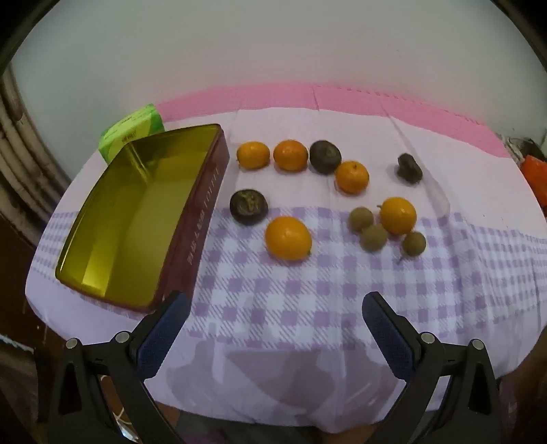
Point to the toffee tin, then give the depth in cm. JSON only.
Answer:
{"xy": [191, 219], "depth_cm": 17.2}

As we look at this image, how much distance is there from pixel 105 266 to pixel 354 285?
0.274 metres

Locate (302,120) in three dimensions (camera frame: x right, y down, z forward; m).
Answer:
(0.047, -0.189, 0.320)

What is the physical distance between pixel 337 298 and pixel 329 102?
0.380m

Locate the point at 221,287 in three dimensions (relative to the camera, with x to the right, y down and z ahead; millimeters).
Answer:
(-47, 49, 175)

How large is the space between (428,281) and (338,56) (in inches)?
19.28

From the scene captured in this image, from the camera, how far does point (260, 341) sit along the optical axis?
14.7 cm

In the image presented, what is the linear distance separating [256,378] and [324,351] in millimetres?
56

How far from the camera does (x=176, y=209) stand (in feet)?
0.750

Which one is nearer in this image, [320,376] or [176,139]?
[320,376]

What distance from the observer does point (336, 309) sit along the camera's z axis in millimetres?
156

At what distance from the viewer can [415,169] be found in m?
0.210

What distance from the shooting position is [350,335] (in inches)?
5.65

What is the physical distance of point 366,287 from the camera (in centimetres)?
16.4

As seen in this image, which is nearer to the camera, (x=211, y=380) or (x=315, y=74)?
(x=211, y=380)

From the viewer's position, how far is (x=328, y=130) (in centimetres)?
29.9

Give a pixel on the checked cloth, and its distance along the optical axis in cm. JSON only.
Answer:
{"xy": [307, 307], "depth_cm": 15.9}

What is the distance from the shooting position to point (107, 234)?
21.6 cm

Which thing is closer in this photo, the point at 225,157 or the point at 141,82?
the point at 225,157
